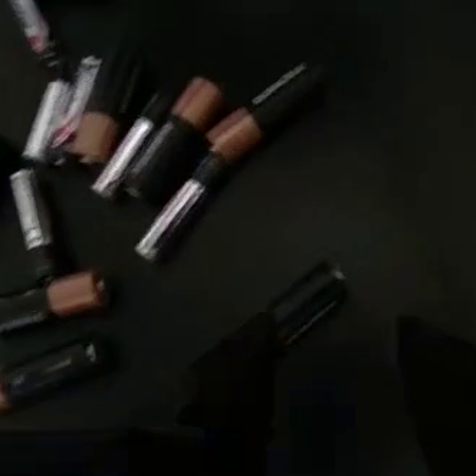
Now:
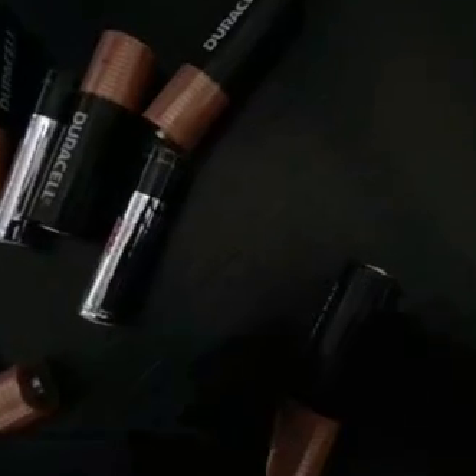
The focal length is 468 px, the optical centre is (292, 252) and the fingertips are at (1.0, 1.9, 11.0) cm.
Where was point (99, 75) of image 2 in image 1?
[184, 104]
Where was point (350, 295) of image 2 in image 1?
[309, 285]
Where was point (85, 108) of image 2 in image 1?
[172, 122]
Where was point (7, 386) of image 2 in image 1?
[83, 281]
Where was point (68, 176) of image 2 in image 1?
[152, 161]
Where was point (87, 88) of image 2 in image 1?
[174, 111]
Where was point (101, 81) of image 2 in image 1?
[185, 108]
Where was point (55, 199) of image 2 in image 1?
[139, 174]
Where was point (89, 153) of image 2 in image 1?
[167, 150]
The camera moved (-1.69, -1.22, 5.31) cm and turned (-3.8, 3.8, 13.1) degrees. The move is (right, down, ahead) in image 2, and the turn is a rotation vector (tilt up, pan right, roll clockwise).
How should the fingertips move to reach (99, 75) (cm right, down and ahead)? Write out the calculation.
In image 1: (184, 104)
Lens distortion: small
With the camera's turn undone = (184, 104) rotated by (3.8, -3.8, -13.1) degrees = (112, 99)
Parallax in y = 99 - 75 = 24 px
Pixels from centre = 99 - 252 = -153 px
Depth = (focal length · move down - pixels from centre · move ahead) / parallax = (468 · (-1.22) - (-153) · 5.31) / 24 = (-570.96 - (-812.43)) / 24 = 241.47 / 24 = 10.1 cm
Right of the camera = (x - centre x) · depth / focal length = (99 - 292) · 10.1 / 468 = -4.2 cm
Down from the camera = (y - centre y) · depth / focal length = (75 - 252) · 10.1 / 468 = -3.8 cm
Offset = (right, down, depth) - fingertips = (-4.2, -3.8, 10.1) - (1.0, 1.9, 11.0) = (-5.2, -5.7, -0.9) cm
Would the fingertips close on that exact spot? no
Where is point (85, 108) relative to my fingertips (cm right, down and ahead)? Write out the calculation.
In image 1: (172, 122)
Lens distortion: small
With the camera's turn undone = (172, 122) rotated by (3.8, -3.8, -13.1) degrees = (105, 121)
Parallax in x = 105 - 85 = 20 px
Pixels from centre = 105 - 292 = -187 px
Depth = (focal length · move right - pixels from centre · move ahead) / parallax = (468 · (-1.69) - (-187) · 5.31) / 20 = (-790.92 - (-992.97)) / 20 = 202.05 / 20 = 10.1 cm
Right of the camera = (x - centre x) · depth / focal length = (85 - 292) · 10.1 / 468 = -4.5 cm
Down from the camera = (y - centre y) · depth / focal length = (108 - 252) · 10.1 / 468 = -3.1 cm
Offset = (right, down, depth) - fingertips = (-4.5, -3.1, 10.1) - (1.0, 1.9, 11.0) = (-5.5, -5.0, -0.9) cm
Would the fingertips close on that exact spot? no
